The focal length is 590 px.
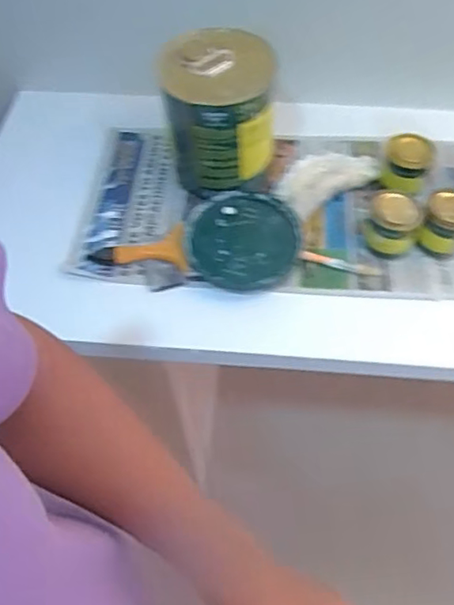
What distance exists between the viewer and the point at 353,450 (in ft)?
4.689

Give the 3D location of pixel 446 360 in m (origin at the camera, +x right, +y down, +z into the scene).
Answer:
(0.278, 0.072, 0.745)

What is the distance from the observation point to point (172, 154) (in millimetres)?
930

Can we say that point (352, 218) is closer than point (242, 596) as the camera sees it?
No

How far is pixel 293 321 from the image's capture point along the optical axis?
0.780 meters

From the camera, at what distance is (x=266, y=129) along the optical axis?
76.1 centimetres

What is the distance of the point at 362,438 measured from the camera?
1.437 metres

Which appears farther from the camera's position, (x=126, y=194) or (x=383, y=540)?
(x=383, y=540)

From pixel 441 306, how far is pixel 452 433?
747 millimetres

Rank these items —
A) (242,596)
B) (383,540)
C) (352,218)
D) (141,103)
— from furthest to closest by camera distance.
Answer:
(383,540) > (141,103) > (352,218) > (242,596)

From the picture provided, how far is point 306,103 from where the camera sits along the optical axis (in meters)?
0.978

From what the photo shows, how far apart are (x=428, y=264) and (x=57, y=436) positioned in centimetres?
58.2

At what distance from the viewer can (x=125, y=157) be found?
928 millimetres

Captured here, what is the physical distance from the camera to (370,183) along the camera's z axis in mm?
880

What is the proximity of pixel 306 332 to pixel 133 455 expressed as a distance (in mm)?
376

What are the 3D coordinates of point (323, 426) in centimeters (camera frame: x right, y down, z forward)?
(23.2, 29.5, 144.4)

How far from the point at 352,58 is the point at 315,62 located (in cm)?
5.6

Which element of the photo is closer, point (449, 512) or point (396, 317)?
point (396, 317)

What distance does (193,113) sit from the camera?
2.415 ft

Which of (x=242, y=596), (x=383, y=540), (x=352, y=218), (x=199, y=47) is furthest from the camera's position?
(x=383, y=540)

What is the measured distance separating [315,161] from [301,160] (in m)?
0.021

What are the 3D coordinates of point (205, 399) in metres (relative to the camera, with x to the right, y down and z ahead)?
(-0.049, 0.222, 1.394)

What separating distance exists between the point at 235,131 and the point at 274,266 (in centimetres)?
18.6
